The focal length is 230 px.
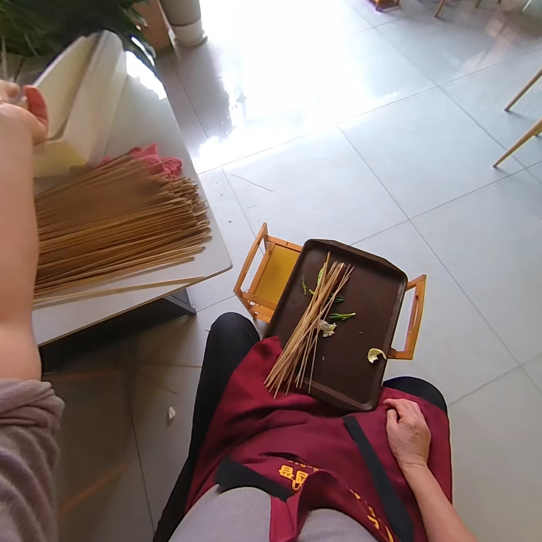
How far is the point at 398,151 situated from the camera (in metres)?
1.660

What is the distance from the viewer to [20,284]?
0.201m

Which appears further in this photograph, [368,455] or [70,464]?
[70,464]

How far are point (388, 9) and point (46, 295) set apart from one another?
114.84 inches

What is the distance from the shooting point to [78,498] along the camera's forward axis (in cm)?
80.4

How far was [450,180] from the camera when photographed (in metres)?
1.480

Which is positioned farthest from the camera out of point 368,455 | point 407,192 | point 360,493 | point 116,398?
point 407,192

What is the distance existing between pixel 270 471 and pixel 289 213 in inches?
45.35

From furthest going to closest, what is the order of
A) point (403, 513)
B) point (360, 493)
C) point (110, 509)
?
1. point (110, 509)
2. point (403, 513)
3. point (360, 493)

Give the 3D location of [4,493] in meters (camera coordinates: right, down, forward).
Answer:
(-0.149, 0.124, 0.129)

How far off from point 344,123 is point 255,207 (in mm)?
1125

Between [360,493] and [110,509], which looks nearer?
[360,493]

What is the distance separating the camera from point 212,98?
2.199m

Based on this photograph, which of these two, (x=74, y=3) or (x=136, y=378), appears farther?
(x=136, y=378)

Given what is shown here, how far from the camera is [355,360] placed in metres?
0.619

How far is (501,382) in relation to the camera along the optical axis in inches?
42.37

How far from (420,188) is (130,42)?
1783mm

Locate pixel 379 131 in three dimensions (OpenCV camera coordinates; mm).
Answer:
(797, -1028, 1694)

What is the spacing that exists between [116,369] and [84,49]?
3.625 feet

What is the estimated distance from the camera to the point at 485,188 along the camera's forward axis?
1414 millimetres

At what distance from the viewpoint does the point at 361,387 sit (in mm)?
592

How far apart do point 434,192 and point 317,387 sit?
5.352 ft

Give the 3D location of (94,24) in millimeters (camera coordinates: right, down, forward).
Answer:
(-322, -451, 420)
